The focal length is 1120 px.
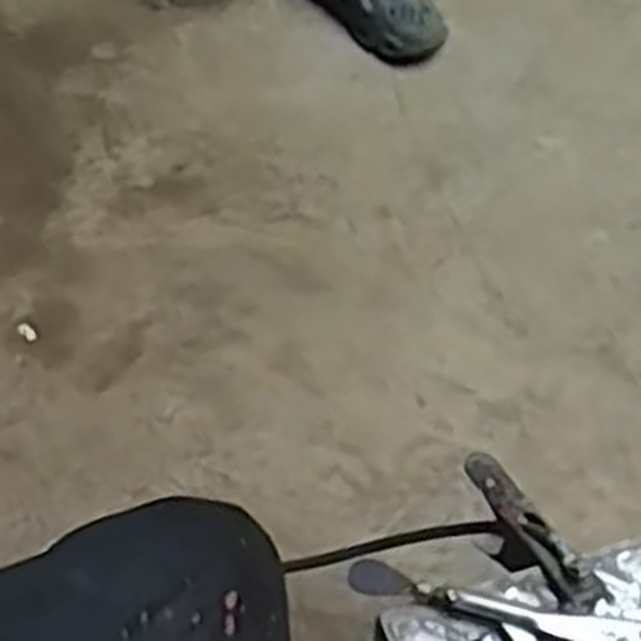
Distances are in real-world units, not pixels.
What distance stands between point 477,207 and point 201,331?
37.0 cm

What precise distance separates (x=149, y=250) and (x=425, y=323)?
32.2 cm

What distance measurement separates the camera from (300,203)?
1.344 m

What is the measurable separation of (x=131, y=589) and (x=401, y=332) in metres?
0.775

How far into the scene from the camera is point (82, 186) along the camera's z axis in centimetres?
132.9

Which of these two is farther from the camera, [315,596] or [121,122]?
[121,122]

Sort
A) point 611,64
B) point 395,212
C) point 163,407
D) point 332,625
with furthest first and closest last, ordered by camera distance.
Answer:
point 611,64 > point 395,212 > point 163,407 > point 332,625

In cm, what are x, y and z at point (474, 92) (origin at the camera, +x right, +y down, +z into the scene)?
(19.4, -28.6, 146.0)

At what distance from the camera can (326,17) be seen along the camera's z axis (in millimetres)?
1565

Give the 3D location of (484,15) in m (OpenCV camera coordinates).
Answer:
(0.225, -0.414, 1.594)

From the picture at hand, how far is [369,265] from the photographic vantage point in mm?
1273

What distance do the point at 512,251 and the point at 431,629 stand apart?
27.15 inches

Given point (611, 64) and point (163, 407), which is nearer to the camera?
point (163, 407)

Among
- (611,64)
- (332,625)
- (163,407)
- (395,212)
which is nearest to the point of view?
(332,625)

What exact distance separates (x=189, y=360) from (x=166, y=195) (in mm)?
255

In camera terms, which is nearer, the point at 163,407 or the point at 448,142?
the point at 163,407

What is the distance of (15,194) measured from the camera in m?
1.310

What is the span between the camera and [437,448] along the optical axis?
1118 millimetres

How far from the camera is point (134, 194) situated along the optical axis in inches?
52.46

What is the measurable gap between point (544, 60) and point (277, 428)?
680 mm

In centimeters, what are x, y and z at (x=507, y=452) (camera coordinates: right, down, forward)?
(18.7, 13.2, 111.3)

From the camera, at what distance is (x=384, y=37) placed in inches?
59.11

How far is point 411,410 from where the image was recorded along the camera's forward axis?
1146 mm
